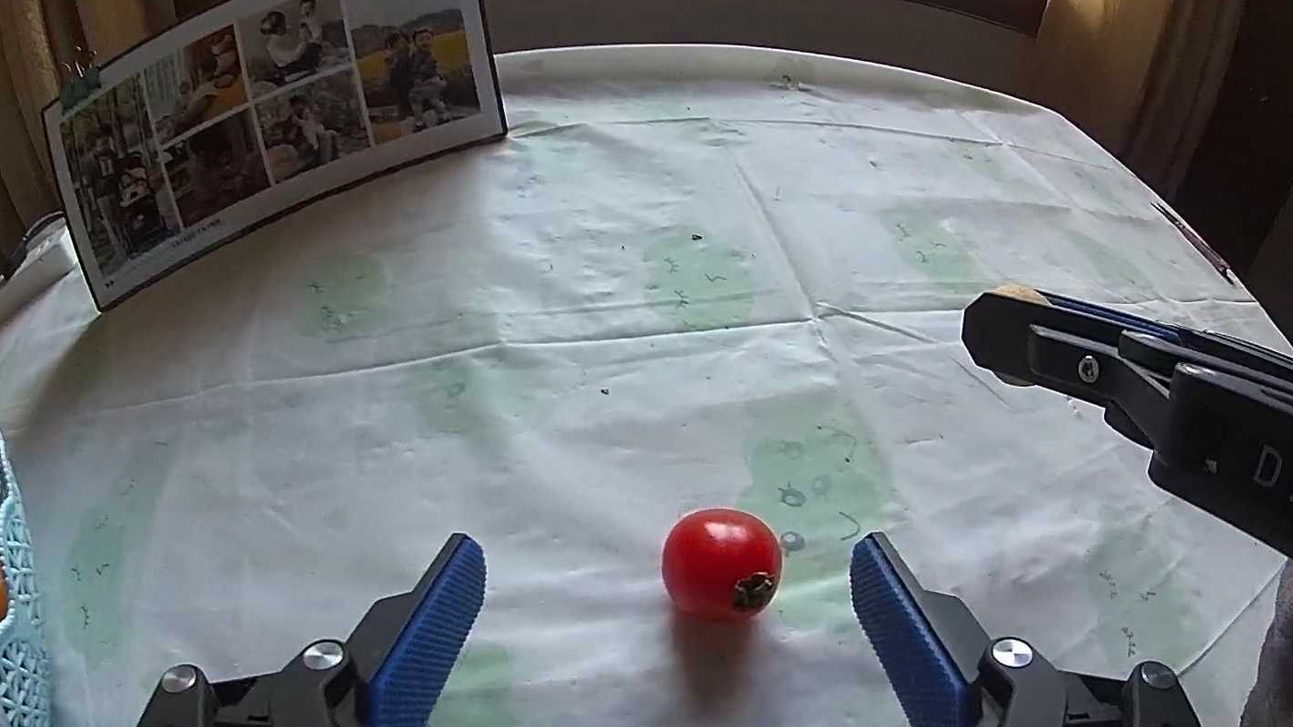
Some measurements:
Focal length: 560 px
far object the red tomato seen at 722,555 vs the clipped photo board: The clipped photo board
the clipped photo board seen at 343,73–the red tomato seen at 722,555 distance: 32 centimetres
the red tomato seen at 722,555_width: 3 centimetres
